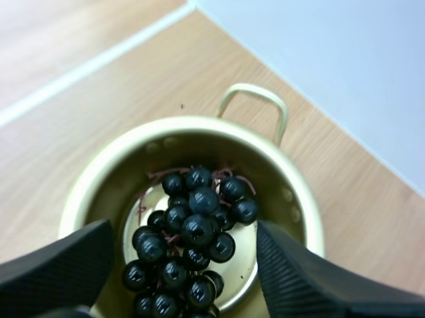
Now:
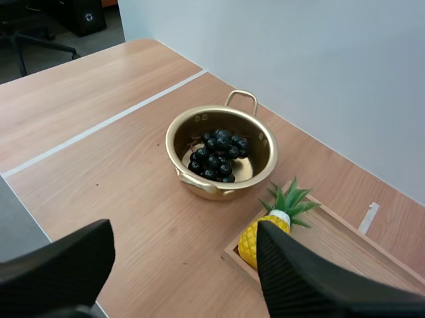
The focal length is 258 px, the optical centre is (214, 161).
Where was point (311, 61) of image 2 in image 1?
out of view
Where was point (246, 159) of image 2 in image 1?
[251, 225]
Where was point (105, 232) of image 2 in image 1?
on the gripper
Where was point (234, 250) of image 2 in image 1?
out of view
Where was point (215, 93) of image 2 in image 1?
[206, 58]
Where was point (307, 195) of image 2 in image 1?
out of view
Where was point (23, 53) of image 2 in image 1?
out of view
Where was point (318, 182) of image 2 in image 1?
[382, 265]
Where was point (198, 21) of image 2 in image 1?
out of view
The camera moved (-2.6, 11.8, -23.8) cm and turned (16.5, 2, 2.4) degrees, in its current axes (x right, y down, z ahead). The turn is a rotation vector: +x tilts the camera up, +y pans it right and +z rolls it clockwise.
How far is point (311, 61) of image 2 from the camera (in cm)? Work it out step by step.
In image 1: out of view, so can't triangulate
Depth by eye ≈ 43.2 cm
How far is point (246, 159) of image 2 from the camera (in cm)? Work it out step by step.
In image 1: (251, 225)
Lens distortion: small
Without the rotation = (251, 225) rotated by (-16.5, -2, -2.4) degrees = (250, 310)
Shift in y = 310 - 159 = 151 px
Pixels from centre = 310 - 161 = 149 px
Depth = (focal length * move down - pixels from centre * move ahead) / shift = (258 * 11.8 - 149 * (-23.8)) / 151 = (3044.4 - (-3546.2)) / 151 = 6590.6 / 151 = 43.6 cm
